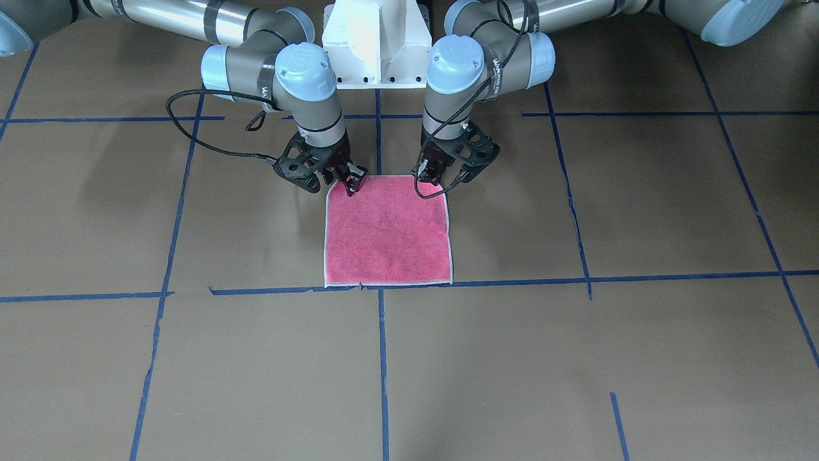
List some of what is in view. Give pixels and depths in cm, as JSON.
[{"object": "pink and grey towel", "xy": [379, 230], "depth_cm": 88.4}]
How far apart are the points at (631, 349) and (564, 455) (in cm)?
22.9
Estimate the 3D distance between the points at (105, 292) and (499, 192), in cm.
77.4
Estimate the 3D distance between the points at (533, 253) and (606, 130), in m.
0.365
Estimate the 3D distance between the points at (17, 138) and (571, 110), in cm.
119.5
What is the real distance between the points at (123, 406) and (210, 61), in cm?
56.8
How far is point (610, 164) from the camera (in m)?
0.970
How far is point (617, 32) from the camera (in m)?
1.135
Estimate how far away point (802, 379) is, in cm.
79.4
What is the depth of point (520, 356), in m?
0.791
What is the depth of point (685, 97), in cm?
106.6
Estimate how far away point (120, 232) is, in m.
0.849
